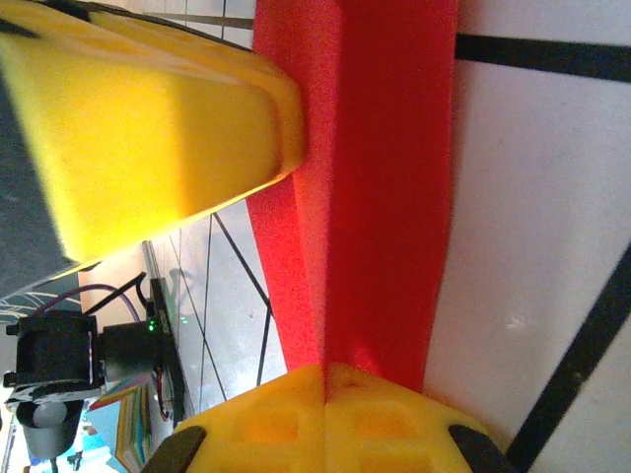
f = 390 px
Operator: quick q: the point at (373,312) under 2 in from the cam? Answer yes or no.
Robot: no
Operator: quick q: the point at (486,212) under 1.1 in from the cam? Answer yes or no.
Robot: no
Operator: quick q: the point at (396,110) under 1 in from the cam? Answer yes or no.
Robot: no
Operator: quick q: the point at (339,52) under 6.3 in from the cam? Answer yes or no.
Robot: yes
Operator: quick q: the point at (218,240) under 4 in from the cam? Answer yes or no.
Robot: no
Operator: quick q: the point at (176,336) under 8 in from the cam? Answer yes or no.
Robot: no
